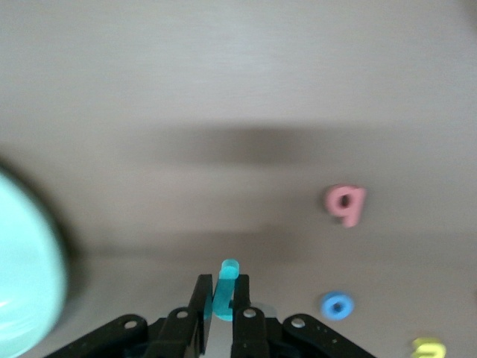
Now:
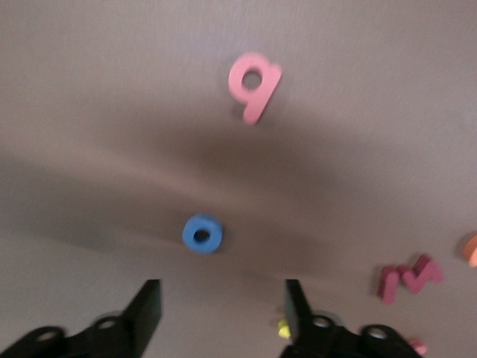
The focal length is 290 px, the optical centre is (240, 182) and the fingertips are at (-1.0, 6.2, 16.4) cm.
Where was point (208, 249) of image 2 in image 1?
[347, 315]
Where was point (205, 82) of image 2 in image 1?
[307, 205]
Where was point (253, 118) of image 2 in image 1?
[353, 224]
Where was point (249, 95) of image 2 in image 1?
[346, 211]
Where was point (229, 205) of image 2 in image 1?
[352, 280]
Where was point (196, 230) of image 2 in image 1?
[333, 304]
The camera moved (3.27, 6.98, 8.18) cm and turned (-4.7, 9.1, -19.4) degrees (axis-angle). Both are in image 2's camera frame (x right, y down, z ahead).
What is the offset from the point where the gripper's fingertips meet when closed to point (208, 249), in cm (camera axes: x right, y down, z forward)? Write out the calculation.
Match in image 1: (347, 315)
Lens distortion: small
Without the rotation = (347, 315) rotated by (4.7, -9.1, 19.4) degrees = (253, 302)
Parallax in y = 302 - 249 = 53 px
Pixels from centre = 302 - 182 = 120 px
Depth = (focal length · move down - pixels from centre · move ahead) / parallax = (290 · 6.98 - 120 · 8.18) / 53 = (2024.2 - 981.6) / 53 = 1042.6 / 53 = 19.7 cm
Right of the camera = (x - centre x) · depth / focal length = (208 - 240) · 19.7 / 290 = -2.2 cm
Down from the camera = (y - centre y) · depth / focal length = (249 - 182) · 19.7 / 290 = 4.6 cm
From the fingertips = (right, down, depth) - fingertips = (-2.2, 4.6, 19.7) - (-1.0, 6.2, 16.4) = (-1.2, -1.6, 3.3) cm
Would the fingertips close on that exact spot? no
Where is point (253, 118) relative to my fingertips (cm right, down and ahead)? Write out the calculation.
Match in image 1: (353, 224)
Lens distortion: small
Without the rotation = (353, 224) rotated by (4.7, -9.1, 19.4) degrees = (287, 225)
Parallax in y = 225 - 118 = 107 px
Pixels from centre = 225 - 182 = 43 px
Depth = (focal length · move down - pixels from centre · move ahead) / parallax = (290 · 6.98 - 43 · 8.18) / 107 = (2024.2 - 351.74) / 107 = 1672.46 / 107 = 15.6 cm
Right of the camera = (x - centre x) · depth / focal length = (253 - 240) · 15.6 / 290 = 0.7 cm
Down from the camera = (y - centre y) · depth / focal length = (118 - 182) · 15.6 / 290 = -3.4 cm
From the fingertips = (right, down, depth) - fingertips = (0.7, -3.4, 15.6) - (-1.0, 6.2, 16.4) = (1.7, -9.6, -0.8) cm
Would the fingertips close on that exact spot? no
